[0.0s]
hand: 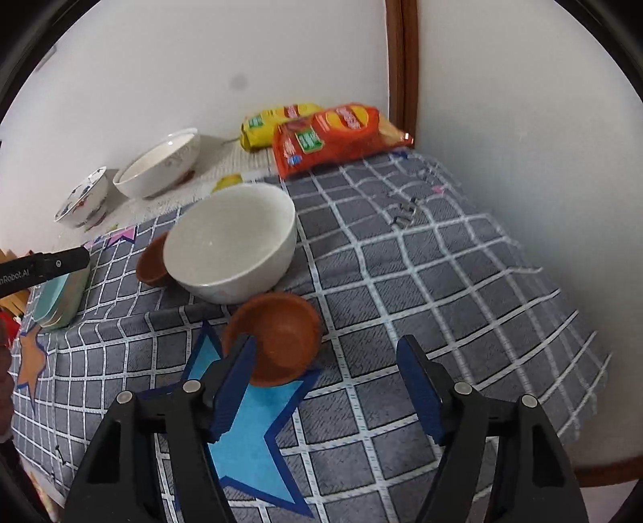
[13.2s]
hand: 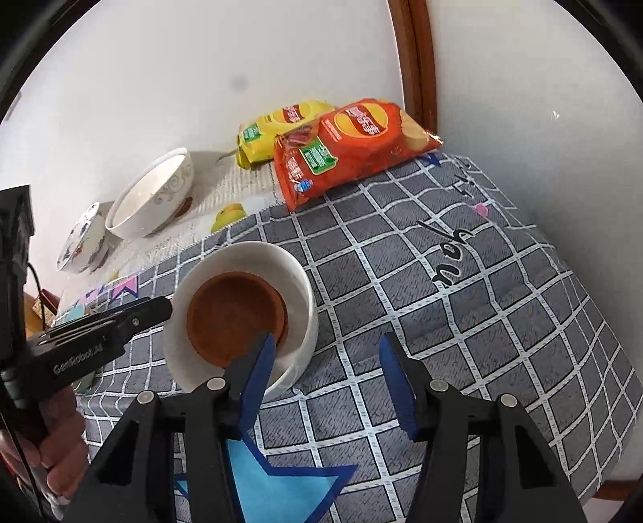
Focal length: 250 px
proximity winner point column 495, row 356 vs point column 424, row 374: point column 424, row 374
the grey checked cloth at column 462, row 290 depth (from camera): 16.9 cm
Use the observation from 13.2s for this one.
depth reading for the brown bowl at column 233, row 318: 16.9 cm
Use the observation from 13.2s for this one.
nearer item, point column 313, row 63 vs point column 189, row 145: point column 313, row 63
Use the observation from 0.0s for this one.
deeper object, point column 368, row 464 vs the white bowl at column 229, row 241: the white bowl at column 229, row 241
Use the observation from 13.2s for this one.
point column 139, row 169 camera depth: 37.4 cm
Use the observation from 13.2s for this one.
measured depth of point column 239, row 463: 14.4 cm
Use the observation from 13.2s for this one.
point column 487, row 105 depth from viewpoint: 25.7 cm
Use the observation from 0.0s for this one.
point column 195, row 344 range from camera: 18.9 cm
